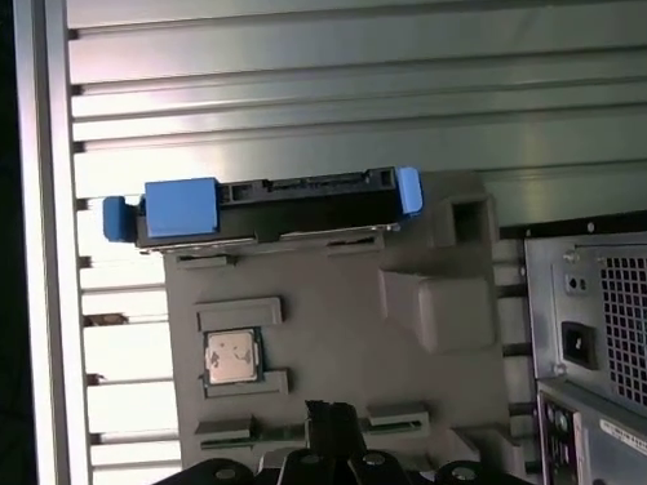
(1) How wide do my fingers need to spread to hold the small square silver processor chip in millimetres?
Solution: ~33 mm
